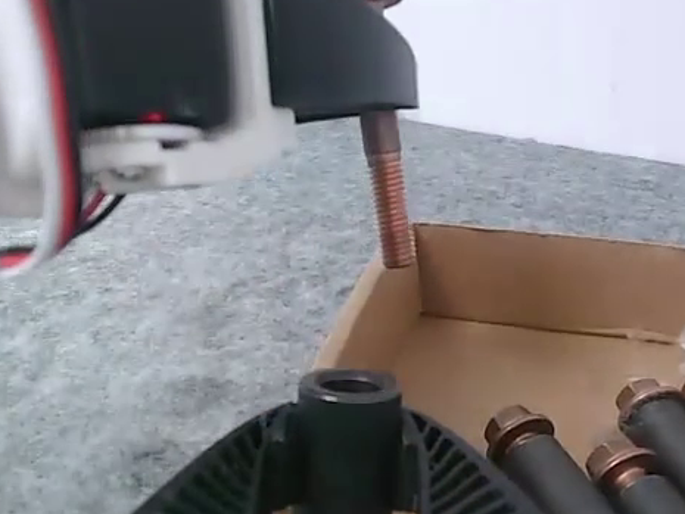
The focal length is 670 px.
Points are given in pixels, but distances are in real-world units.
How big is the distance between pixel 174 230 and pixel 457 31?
21.0 centimetres

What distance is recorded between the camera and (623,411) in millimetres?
187

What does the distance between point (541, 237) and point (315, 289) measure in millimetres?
94

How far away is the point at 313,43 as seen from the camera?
0.360ft

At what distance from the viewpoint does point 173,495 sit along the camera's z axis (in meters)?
0.10

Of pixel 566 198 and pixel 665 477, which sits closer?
pixel 665 477

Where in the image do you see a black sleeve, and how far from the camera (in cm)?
[345, 479], 11.4 cm

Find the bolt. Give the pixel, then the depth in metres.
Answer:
[386, 153], 0.144 metres

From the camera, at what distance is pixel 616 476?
0.545 feet

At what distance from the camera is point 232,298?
0.880 feet

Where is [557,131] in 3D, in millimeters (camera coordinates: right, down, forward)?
(125, -73, 387)

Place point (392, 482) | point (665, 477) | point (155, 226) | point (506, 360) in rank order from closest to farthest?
point (392, 482), point (665, 477), point (506, 360), point (155, 226)

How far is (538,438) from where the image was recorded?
174 mm

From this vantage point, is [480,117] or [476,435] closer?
[476,435]

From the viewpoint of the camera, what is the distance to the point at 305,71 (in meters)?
0.11

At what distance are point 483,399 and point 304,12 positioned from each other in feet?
0.48

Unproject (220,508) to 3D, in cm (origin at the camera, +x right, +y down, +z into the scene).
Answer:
(-1.7, 3.6, 9.5)

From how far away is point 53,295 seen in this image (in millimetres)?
280
